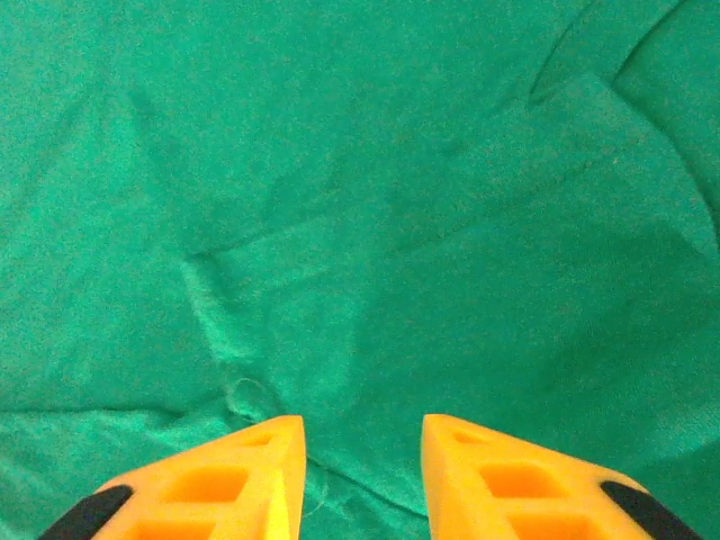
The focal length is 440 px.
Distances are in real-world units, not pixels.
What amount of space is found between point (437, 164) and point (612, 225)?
5.5 centimetres

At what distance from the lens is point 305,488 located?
0.171 metres

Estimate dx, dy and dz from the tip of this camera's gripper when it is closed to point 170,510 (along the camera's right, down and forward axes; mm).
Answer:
(-26, -4, -35)

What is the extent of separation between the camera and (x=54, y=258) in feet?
0.831

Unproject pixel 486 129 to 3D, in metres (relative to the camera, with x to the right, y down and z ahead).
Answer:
(0.041, -0.044, 0.138)

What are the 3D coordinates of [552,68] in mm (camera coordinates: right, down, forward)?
(58, -60, 129)

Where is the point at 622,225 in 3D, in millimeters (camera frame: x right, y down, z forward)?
(75, -13, 122)

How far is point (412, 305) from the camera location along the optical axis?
0.500 feet

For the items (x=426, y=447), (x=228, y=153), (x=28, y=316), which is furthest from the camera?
(x=28, y=316)

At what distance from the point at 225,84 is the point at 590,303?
0.534 ft

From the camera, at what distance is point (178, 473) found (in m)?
0.067

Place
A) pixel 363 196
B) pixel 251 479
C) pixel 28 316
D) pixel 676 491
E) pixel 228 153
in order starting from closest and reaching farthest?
pixel 251 479
pixel 676 491
pixel 363 196
pixel 228 153
pixel 28 316

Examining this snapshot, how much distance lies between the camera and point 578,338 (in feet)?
0.422

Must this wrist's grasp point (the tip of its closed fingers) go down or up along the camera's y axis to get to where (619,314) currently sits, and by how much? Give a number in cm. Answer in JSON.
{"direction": "up", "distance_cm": 2.3}

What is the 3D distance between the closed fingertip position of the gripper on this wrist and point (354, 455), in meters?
0.078

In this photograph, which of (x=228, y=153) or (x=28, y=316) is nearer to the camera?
(x=228, y=153)

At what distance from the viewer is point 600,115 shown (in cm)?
12.3

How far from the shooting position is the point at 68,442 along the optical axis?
25.7 centimetres

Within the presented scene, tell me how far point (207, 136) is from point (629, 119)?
0.520 ft

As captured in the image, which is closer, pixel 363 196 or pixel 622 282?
pixel 622 282

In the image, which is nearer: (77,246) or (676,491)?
(676,491)

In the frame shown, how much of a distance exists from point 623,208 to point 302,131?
0.112 meters

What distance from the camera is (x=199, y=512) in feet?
0.188

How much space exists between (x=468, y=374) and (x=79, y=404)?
226mm

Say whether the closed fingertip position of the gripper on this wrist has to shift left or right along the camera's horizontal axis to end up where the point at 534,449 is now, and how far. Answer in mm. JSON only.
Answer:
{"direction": "right", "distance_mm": 28}

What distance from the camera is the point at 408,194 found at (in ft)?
0.496

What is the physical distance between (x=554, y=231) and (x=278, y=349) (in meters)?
0.111
